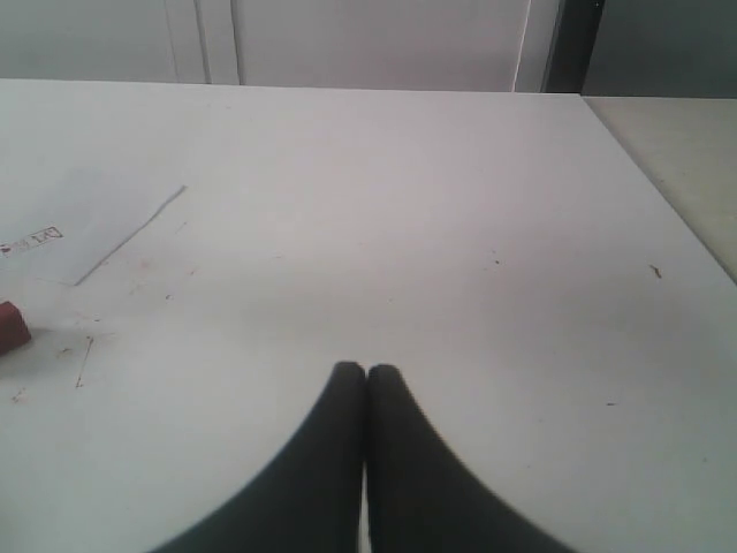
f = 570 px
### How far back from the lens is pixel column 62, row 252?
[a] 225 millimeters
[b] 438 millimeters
[b]

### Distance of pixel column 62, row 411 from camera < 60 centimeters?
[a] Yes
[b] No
[a]

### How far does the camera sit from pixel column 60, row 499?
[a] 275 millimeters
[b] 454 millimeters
[a]

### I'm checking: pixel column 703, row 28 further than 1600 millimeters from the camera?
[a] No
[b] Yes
[a]

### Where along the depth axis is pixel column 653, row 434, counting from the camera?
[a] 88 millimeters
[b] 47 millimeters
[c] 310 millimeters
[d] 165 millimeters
[c]

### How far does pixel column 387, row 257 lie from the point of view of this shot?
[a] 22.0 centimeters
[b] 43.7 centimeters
[b]

